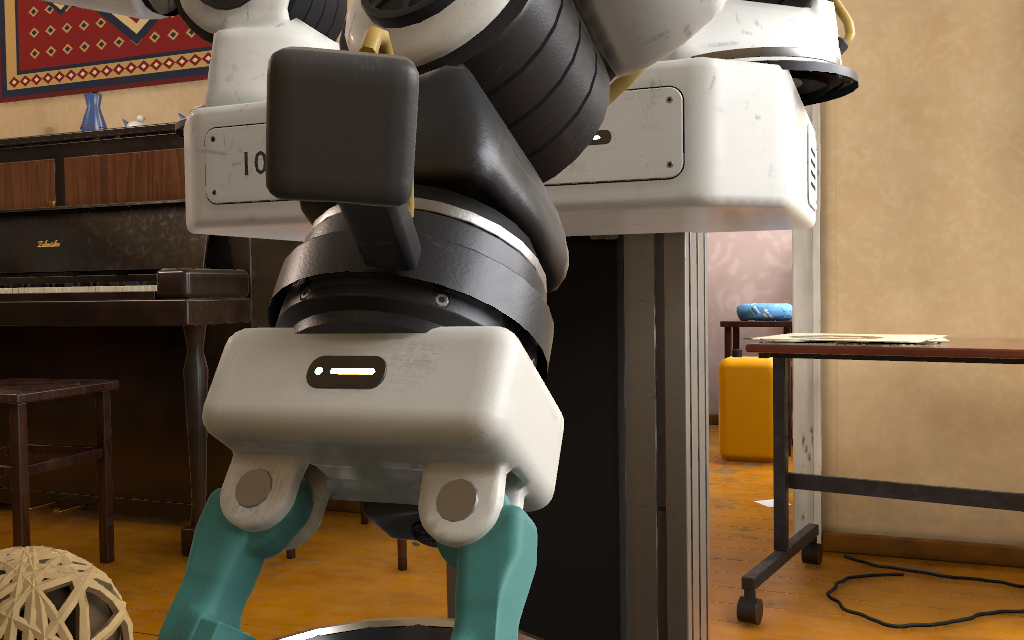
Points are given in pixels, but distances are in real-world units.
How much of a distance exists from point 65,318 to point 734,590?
1.900 metres

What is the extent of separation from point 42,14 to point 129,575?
2.156 meters

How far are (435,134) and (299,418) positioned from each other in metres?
0.073

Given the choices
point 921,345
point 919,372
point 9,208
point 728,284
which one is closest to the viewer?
point 921,345

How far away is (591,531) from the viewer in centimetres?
80.0

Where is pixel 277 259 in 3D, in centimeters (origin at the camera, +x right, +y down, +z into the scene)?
(-70.0, -18.1, 282.8)

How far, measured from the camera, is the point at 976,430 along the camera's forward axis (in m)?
2.369

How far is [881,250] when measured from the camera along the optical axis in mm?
2434

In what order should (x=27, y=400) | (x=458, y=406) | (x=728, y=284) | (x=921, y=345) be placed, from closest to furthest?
1. (x=458, y=406)
2. (x=921, y=345)
3. (x=27, y=400)
4. (x=728, y=284)

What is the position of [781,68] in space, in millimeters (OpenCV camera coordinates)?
(149, -139, 524)

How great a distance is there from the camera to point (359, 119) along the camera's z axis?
15.1 cm

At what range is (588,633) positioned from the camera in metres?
0.804

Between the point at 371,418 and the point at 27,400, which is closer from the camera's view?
the point at 371,418

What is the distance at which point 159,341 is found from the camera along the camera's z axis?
9.295 ft

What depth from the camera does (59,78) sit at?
3396 millimetres

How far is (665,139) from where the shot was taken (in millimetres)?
510

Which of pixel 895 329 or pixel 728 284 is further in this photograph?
pixel 728 284

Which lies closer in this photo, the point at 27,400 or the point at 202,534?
the point at 202,534

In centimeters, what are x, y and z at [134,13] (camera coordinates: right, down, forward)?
(-28.7, -23.3, 72.0)

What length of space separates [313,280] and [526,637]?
0.274 metres

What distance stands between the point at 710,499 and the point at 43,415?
2.169 meters

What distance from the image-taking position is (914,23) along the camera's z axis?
7.835 feet

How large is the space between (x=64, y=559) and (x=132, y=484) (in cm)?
274.6
